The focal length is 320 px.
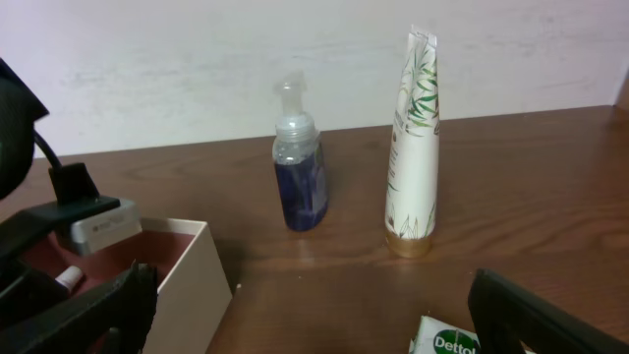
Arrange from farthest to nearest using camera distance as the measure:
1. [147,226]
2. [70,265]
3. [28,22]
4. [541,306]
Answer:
1. [28,22]
2. [70,265]
3. [147,226]
4. [541,306]

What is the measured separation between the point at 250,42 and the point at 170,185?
0.26 metres

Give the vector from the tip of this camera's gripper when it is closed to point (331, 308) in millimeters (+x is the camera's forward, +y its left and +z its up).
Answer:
(186, -18, -82)

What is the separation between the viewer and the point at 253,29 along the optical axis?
503 millimetres

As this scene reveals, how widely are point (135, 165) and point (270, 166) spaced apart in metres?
0.25

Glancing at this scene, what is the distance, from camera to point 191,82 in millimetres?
548

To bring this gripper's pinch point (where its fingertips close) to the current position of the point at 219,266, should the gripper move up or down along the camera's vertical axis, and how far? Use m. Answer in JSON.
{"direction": "down", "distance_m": 0.043}

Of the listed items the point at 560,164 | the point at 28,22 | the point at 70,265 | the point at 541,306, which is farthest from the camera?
the point at 28,22

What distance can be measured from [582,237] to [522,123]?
0.30 m

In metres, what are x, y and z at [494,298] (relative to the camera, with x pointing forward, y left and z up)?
(0.083, -0.048, -0.032)

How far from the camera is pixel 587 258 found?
297 mm

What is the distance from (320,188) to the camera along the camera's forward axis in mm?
367

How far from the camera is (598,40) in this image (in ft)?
1.70

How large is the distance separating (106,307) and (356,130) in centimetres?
55.2

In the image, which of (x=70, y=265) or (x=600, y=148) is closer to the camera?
(x=70, y=265)

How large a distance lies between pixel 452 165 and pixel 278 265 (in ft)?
0.96

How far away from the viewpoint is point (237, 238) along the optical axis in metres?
0.37

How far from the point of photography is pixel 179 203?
0.45 metres

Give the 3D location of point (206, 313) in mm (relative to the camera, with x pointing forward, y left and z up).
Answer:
(249, 82, -108)

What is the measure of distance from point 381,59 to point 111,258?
18.47 inches

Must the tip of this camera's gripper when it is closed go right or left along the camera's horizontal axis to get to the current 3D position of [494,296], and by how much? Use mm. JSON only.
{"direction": "right", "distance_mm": 48}

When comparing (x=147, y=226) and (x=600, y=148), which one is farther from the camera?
(x=600, y=148)

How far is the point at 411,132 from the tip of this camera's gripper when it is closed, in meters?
0.20

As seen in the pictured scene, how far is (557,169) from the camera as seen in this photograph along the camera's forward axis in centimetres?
42.6

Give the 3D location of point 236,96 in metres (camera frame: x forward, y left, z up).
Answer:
(0.561, 0.133, 0.139)

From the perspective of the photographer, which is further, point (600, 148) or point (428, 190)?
point (600, 148)

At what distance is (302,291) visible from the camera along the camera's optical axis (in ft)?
0.98
